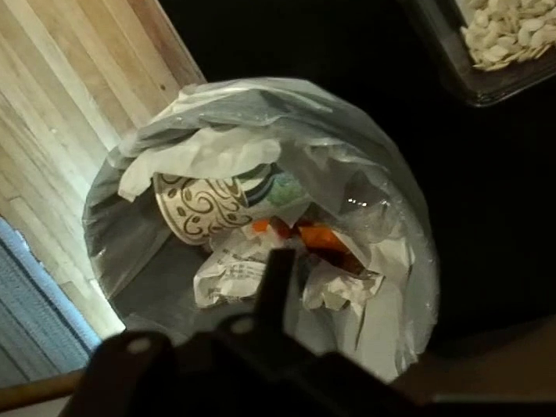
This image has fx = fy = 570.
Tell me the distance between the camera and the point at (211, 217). 0.43 m
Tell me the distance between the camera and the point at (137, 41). 1.52 m
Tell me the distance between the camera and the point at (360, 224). 0.47 m
